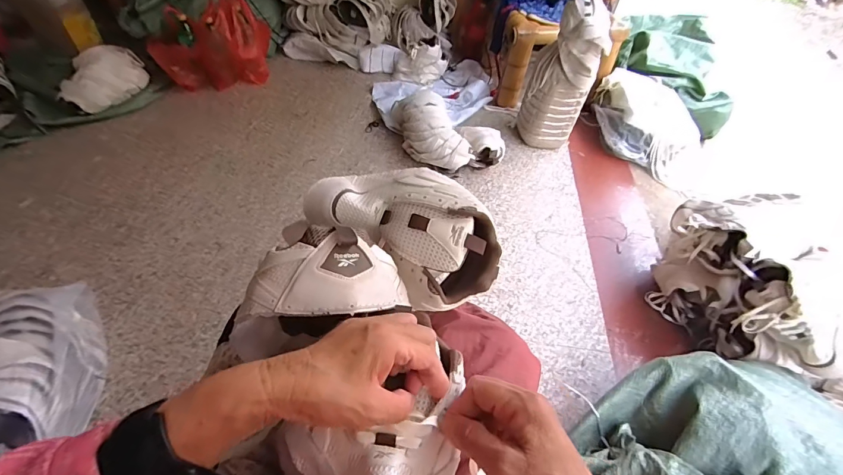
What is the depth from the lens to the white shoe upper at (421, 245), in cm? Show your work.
Opposite edges: (330, 176), (476, 295)
True size parallel to the image plane: about 20.6 cm
Size in pixels = sqrt((476 - 330)^2 + (295 - 176)^2) = 188 px
Focal length: about 390 px
Depth = focal length * true size / size in pixels = 390 * 20.6 / 188 = 42.7 cm
